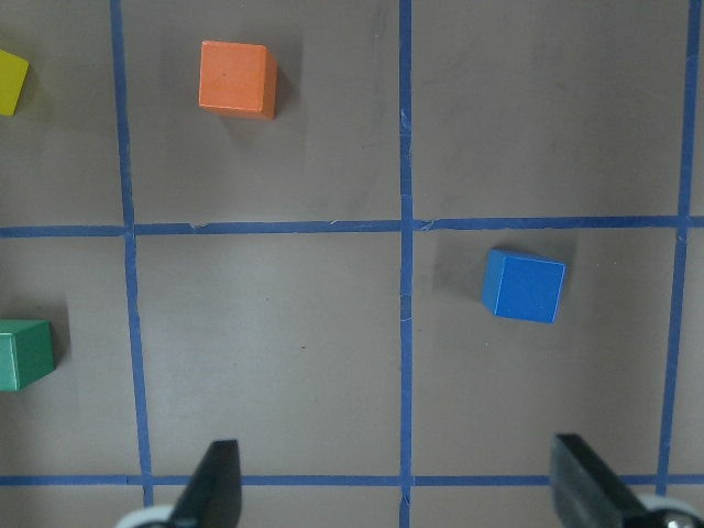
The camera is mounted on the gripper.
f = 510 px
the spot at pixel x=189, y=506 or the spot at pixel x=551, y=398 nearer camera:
spot at pixel x=189, y=506
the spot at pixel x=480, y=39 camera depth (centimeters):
42.0
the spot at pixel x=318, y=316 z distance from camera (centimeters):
45.8
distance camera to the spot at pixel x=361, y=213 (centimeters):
44.4
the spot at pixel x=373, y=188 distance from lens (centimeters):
44.0
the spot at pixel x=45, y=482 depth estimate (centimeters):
48.9
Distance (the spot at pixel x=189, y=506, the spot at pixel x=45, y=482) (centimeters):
48.5
